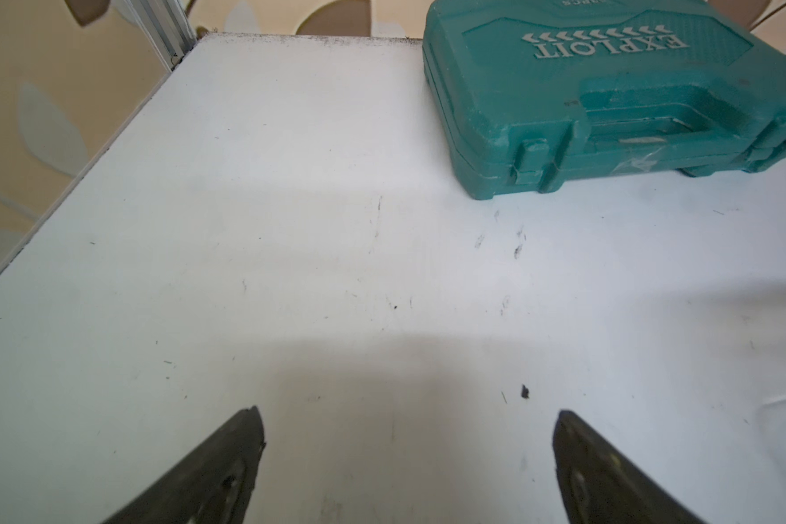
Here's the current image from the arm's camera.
### I'm trying to aim at the teal tool case at (604, 93) — tell me the sideways and up/down shift.
right: 130mm, up: 91mm

### What forward distance along the gripper's axis separates the fingertips from the teal tool case at (604, 93)?
157mm

